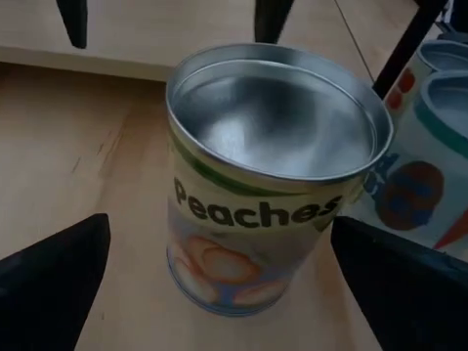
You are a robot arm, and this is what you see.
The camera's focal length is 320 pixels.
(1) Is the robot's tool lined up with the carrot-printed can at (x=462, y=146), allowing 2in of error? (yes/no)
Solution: no
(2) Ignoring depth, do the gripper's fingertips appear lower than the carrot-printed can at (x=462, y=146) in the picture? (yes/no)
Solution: yes
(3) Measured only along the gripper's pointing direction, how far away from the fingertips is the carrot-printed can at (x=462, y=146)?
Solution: around 16mm
